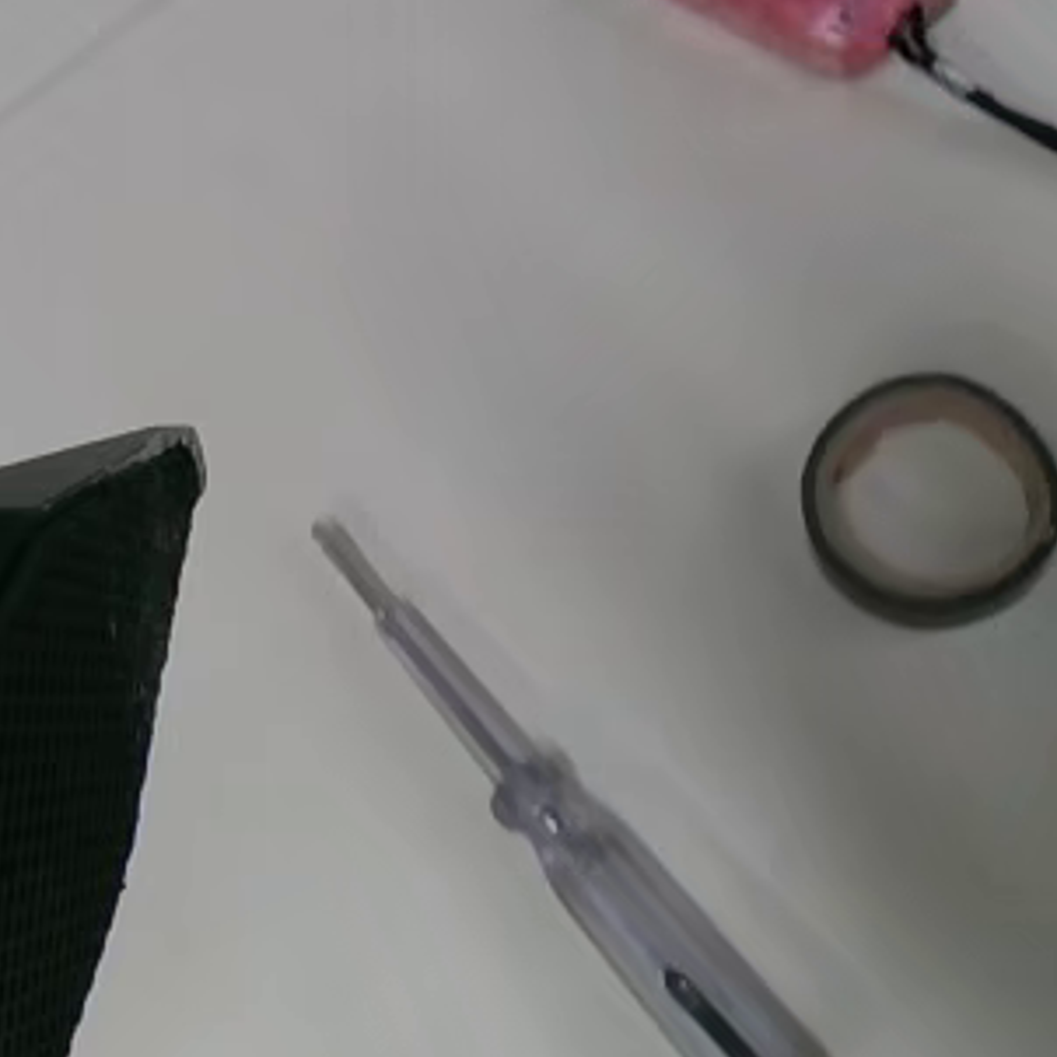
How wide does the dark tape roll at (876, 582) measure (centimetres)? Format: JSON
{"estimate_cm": 4.2}

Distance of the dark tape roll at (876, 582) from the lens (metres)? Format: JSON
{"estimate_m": 0.232}

